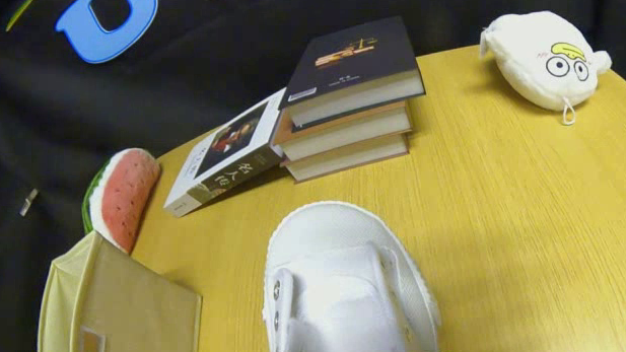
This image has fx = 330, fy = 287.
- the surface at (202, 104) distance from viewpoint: 81 centimetres.
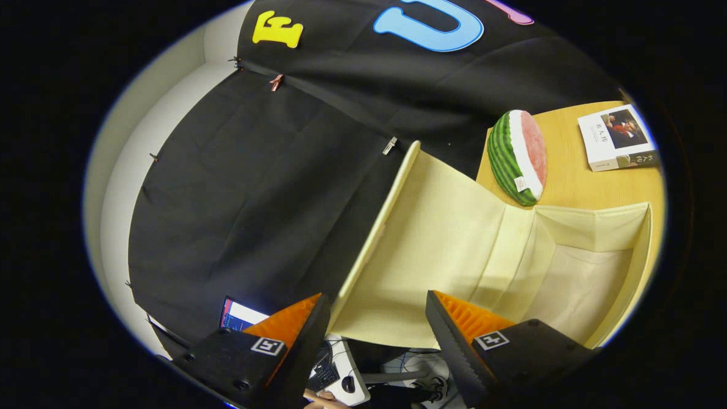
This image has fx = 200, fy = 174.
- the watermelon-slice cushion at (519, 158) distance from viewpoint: 34 centimetres.
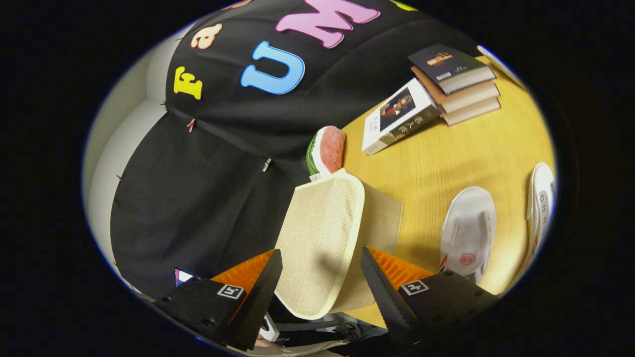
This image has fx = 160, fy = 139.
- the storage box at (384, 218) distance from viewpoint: 25 centimetres.
